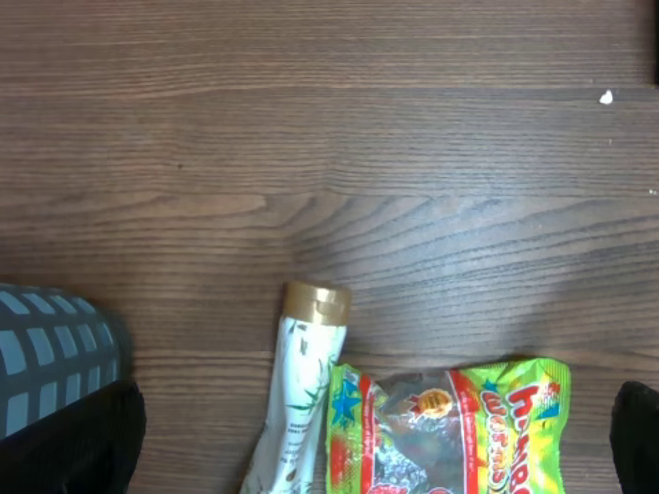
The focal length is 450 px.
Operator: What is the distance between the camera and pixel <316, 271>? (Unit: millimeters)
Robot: 355 millimeters.
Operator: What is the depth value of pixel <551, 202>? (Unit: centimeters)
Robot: 34.2 centimeters.
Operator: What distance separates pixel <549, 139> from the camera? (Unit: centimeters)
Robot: 34.5 centimeters.
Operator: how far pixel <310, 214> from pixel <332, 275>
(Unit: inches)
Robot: 2.0 inches.
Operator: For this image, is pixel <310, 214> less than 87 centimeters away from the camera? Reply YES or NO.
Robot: YES.
